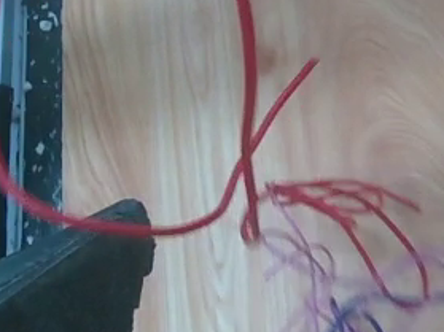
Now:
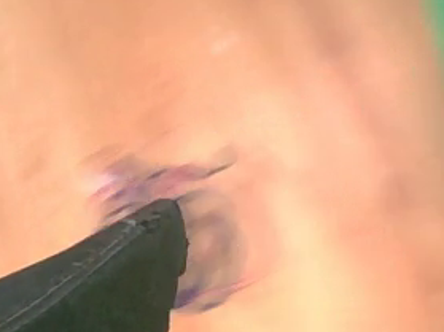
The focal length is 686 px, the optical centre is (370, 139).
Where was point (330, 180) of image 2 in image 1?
out of view
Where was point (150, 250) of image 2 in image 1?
on the gripper
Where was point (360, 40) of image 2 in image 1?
out of view
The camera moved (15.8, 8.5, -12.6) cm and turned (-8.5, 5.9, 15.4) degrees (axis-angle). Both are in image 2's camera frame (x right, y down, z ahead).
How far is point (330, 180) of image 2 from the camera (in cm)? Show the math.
In image 1: out of view, so can't triangulate
Depth ≈ 36.4 cm
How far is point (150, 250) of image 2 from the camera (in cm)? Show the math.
In image 1: it moves with the camera, so can't triangulate
Depth ≈ 12.9 cm
